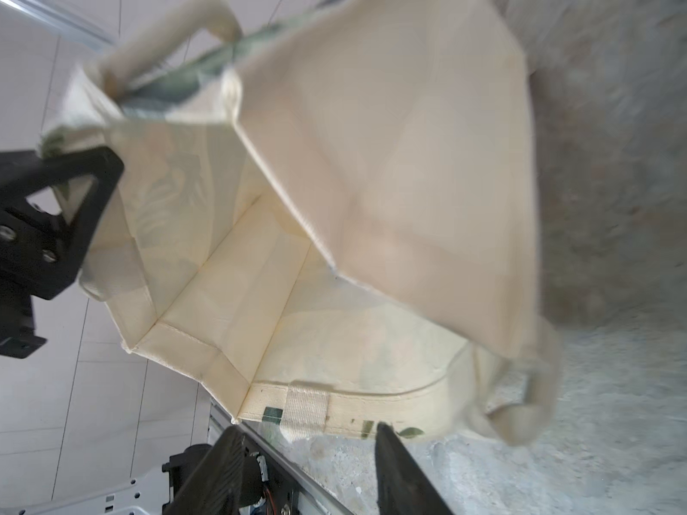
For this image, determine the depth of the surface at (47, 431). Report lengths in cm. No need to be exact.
Depth: 50 centimetres.

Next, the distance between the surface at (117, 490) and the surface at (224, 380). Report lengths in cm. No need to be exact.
28 centimetres or so.

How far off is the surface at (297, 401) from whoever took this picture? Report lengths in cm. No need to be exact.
Estimated at 21 centimetres.

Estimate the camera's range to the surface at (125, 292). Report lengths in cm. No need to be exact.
19 centimetres or so.

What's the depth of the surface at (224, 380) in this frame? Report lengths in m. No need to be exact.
Maybe 0.22 metres.

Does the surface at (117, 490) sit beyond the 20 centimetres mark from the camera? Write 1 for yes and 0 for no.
1

